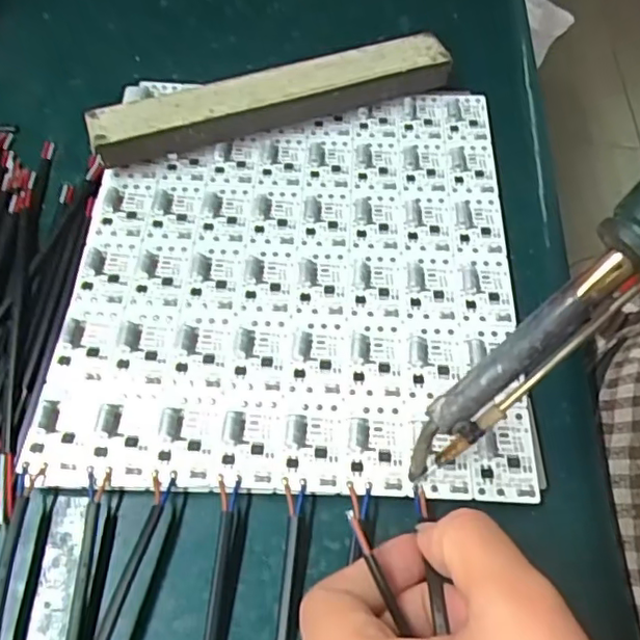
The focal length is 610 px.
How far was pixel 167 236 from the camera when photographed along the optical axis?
1.002 ft

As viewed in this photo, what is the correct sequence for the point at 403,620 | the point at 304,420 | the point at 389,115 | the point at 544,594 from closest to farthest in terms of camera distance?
1. the point at 544,594
2. the point at 403,620
3. the point at 304,420
4. the point at 389,115

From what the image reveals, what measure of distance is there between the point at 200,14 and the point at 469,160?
0.750 feet

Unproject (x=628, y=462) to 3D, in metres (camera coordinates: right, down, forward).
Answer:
(0.141, 0.065, 0.278)

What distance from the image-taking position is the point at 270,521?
24.0cm

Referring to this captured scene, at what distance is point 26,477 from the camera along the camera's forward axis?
0.780 ft

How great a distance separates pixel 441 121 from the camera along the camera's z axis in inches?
13.87

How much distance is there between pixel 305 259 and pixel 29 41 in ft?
0.88

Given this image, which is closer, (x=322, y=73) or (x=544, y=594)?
(x=544, y=594)

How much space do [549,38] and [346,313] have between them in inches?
37.82

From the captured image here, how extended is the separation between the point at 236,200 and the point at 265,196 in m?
0.01

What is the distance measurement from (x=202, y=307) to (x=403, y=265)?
0.10 m

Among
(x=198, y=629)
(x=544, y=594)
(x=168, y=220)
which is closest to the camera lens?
(x=544, y=594)

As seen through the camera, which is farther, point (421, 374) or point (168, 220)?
point (168, 220)

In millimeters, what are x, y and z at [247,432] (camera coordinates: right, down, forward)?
(-30, 46, 250)

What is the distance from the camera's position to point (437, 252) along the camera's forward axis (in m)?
0.30

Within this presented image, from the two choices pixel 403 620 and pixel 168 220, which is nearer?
pixel 403 620

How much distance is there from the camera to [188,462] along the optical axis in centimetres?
24.2

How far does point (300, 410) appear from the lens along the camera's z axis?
0.840ft

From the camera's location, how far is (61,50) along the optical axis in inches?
15.75

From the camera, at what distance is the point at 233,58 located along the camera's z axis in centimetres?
40.2

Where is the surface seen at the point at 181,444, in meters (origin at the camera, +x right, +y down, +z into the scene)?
(-0.056, 0.050, 0.246)

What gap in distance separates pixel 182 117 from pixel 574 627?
0.28m
